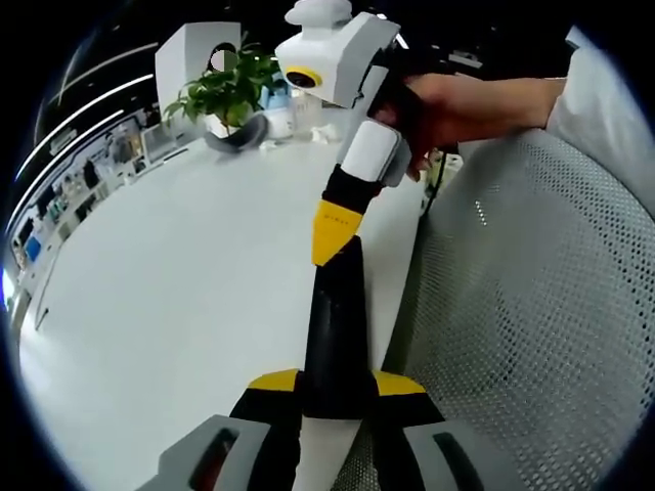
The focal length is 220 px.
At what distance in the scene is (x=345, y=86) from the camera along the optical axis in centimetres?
10.9

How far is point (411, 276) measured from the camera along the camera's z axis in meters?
0.19

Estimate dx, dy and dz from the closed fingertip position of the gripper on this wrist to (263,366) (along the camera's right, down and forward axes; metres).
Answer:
(-0.047, 0.017, 0.000)

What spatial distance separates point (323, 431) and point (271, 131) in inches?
24.37

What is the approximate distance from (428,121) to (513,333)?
14.0cm

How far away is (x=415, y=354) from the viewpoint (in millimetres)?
136

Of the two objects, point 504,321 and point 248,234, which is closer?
point 504,321

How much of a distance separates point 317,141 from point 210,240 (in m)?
0.37

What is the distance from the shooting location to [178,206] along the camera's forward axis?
28.7 centimetres

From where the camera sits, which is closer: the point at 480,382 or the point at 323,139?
the point at 480,382

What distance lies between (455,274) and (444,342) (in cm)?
5.3

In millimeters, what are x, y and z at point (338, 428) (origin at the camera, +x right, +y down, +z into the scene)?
(-1, 95, 98)

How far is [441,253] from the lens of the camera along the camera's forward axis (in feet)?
0.58

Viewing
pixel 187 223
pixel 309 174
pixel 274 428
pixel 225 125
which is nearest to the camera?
pixel 274 428

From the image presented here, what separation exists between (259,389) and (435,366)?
0.11 meters

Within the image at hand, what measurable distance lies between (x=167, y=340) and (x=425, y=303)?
21.7 cm

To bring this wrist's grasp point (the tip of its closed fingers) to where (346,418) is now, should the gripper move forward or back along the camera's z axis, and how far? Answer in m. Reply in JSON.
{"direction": "back", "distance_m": 0.027}

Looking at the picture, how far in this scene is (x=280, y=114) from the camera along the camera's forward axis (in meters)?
0.46

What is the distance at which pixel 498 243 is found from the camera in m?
0.12

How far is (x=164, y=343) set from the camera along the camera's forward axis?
127 mm

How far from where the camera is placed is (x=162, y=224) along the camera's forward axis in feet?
0.83

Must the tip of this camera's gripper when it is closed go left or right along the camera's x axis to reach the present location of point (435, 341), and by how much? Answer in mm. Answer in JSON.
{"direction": "right", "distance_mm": 70}

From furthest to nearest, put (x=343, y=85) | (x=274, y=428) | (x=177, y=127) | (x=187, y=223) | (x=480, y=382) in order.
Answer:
(x=177, y=127)
(x=187, y=223)
(x=343, y=85)
(x=480, y=382)
(x=274, y=428)

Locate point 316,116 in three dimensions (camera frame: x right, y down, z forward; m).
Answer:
(-0.056, -0.366, 0.445)

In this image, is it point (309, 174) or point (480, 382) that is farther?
point (309, 174)

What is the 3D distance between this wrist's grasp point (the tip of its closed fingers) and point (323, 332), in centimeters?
1.1

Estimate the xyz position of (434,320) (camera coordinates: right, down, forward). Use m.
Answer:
(0.070, 0.042, 0.145)
